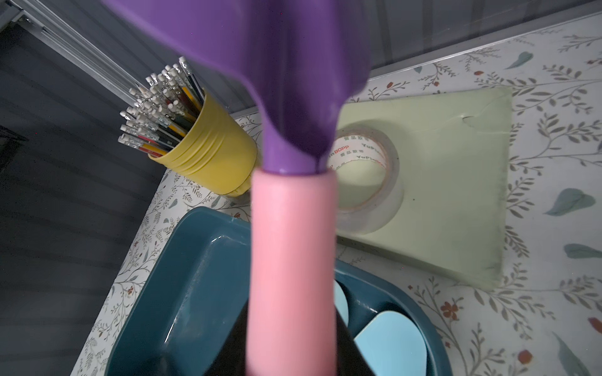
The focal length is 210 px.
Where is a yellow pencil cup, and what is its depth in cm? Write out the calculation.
Location: (216, 157)
Opposite edges: (191, 180), (240, 127)
Span in pixels = sqrt((240 - 191)^2 + (180 - 127)^2) = 72 px
True span: about 9.9 cm
Depth = focal length * true span / span in pixels = 210 * 9.9 / 72 = 28.9 cm
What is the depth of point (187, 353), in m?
0.296
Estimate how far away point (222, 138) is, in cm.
28.3
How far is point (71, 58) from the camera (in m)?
0.460
